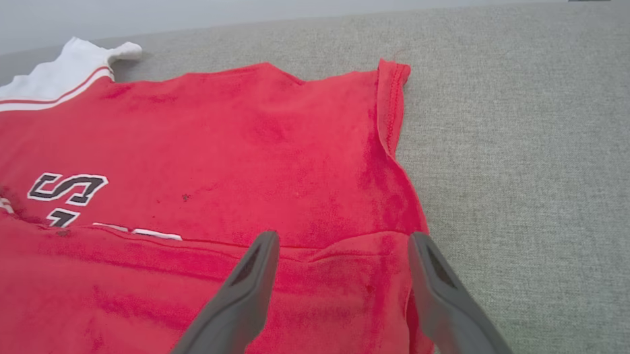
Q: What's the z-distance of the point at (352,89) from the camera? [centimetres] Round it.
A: 22 centimetres
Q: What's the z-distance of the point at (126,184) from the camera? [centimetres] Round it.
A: 24 centimetres
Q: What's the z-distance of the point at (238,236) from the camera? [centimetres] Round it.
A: 19 centimetres
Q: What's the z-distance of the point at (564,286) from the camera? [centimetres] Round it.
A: 15 centimetres
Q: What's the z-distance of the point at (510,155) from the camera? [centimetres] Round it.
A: 19 centimetres
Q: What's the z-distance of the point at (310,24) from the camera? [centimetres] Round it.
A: 33 centimetres
